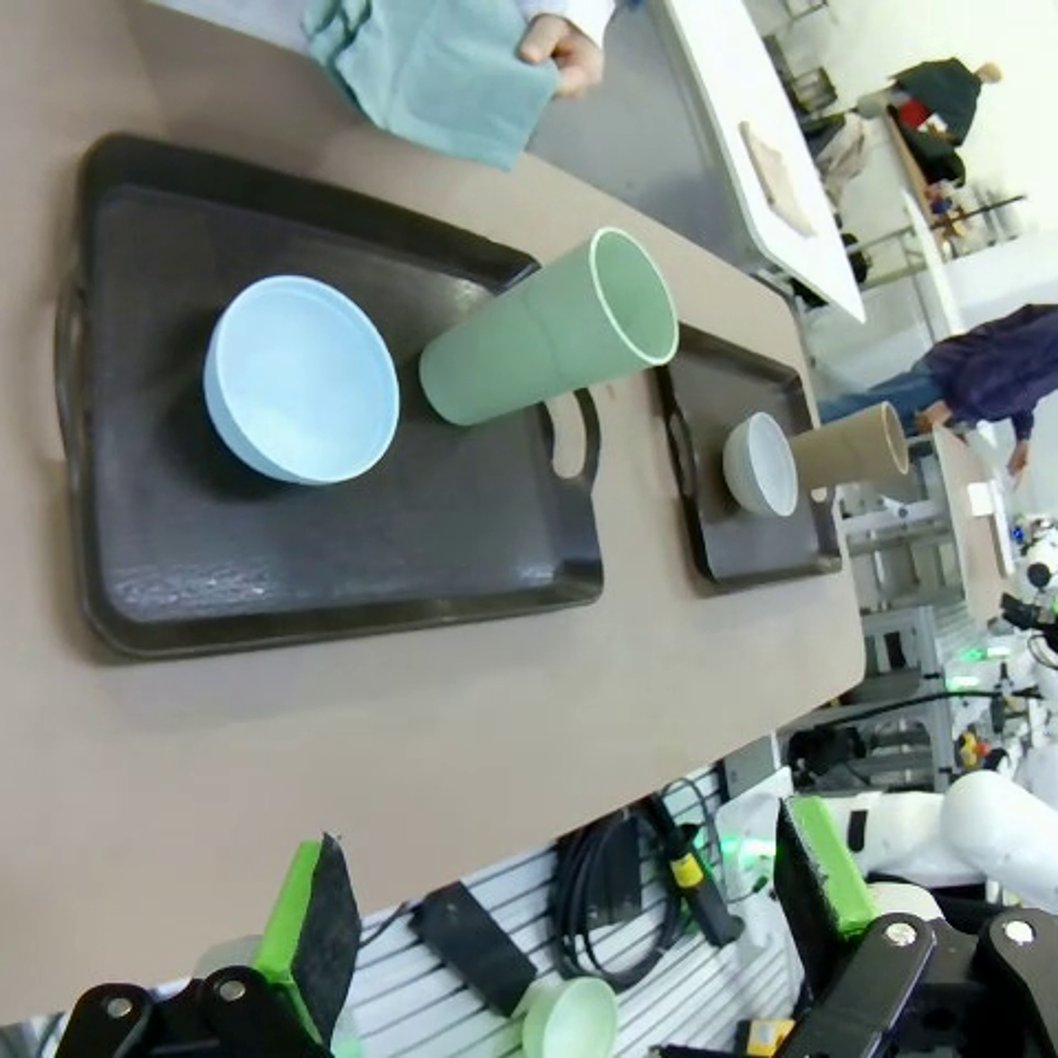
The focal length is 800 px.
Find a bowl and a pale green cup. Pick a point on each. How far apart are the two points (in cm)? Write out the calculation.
Bowl: pixel (298, 373), depth ≈ 44.2 cm
Pale green cup: pixel (587, 320), depth ≈ 45.5 cm
Gap in the image plane ≈ 17.0 cm
Depth gap = 45.5 − 44.2 = 1.3 cm
Straight-line distance = √(gap in the image plane² + depth gap²) = √(17.0² + 1.3²) = 17.0 cm
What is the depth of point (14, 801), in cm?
30.7
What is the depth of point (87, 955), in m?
0.32
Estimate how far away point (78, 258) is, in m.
0.37
